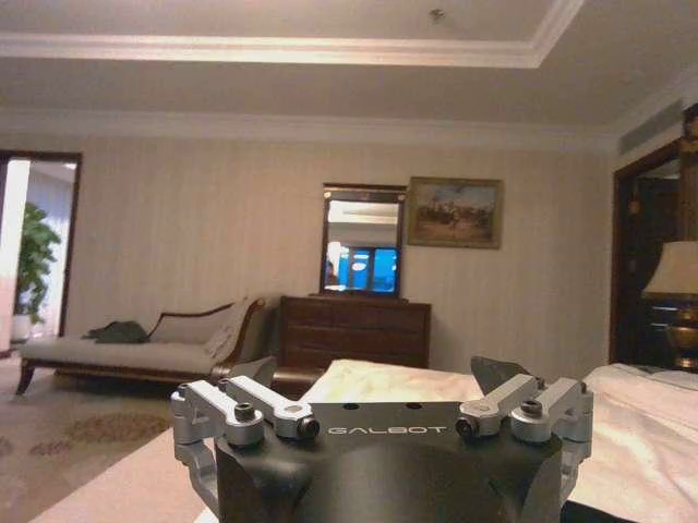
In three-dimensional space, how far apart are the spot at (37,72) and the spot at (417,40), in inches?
As the crow flies, the spot at (37,72) to the spot at (417,40) is 108.3 inches.

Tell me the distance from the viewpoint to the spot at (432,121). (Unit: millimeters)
The camera sees the spot at (432,121) at a depth of 3600 millimeters.

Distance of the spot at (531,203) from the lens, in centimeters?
The z-distance from the camera to the spot at (531,203) is 352.7 centimeters.

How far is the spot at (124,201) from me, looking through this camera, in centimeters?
The distance from the camera to the spot at (124,201) is 371.7 centimeters.

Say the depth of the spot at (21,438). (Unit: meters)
Measured from the camera, the spot at (21,438) is 2.279 meters away.

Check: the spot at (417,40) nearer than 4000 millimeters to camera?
Yes.

